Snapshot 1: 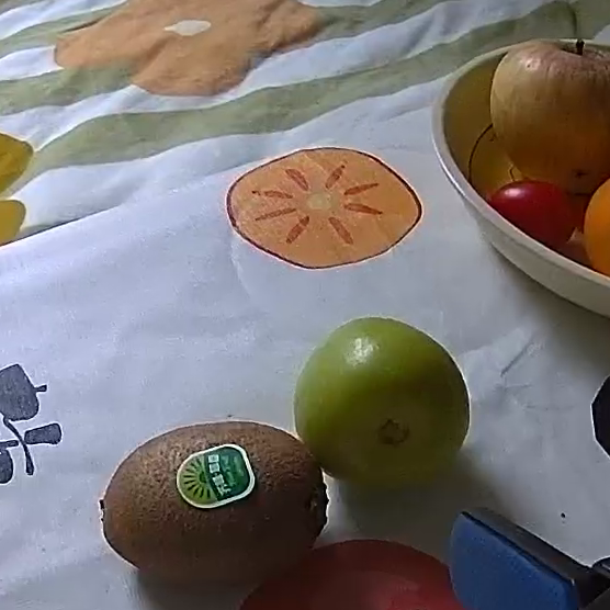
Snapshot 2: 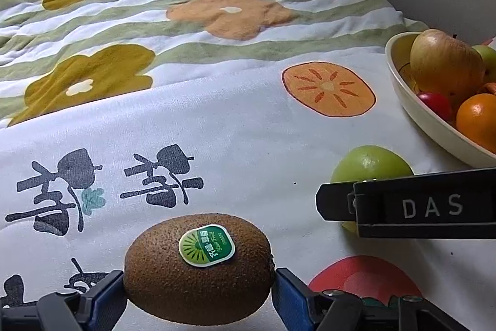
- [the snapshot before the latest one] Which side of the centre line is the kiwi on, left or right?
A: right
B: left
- B
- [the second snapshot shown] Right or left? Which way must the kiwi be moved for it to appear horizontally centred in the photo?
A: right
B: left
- A
